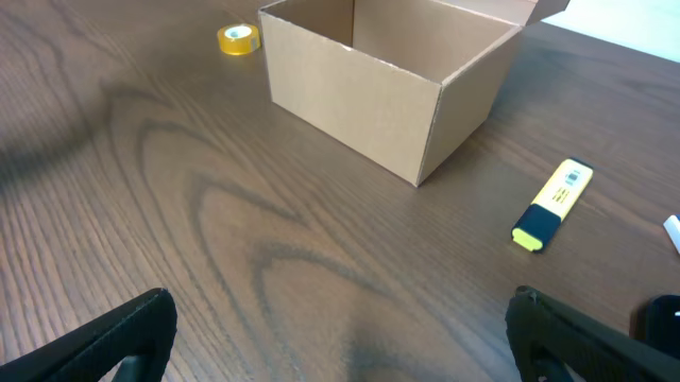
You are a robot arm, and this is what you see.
Input: Camera-to-spot at <492, 54> range? (in centimetres) Leave out the unit.
Output: 25.9
Input: Camera-to-spot at <60, 358> range? (in centimetres) Leave out the unit.
Output: 6.1
Input: Camera-to-spot at <390, 70> range? (in centimetres) Leave out the unit.
Output: 24.6
Input: Camera-to-spot at <581, 142> range? (in centimetres) Leave out the unit.
Output: 34.4
Input: Camera-to-spot at <452, 267> range? (in centimetres) Leave out the unit.
Output: 24.8
